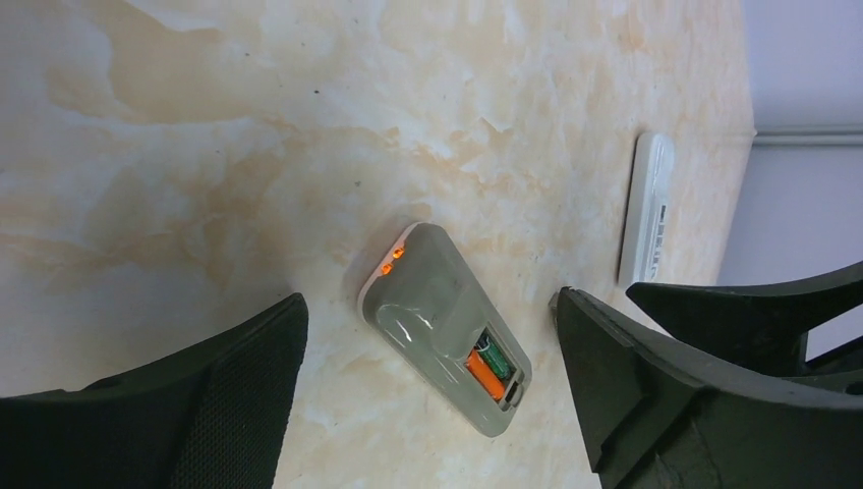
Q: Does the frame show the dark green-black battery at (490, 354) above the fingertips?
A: no
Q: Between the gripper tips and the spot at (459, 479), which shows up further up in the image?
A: the gripper tips
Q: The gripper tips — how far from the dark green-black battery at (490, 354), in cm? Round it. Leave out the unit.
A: 8
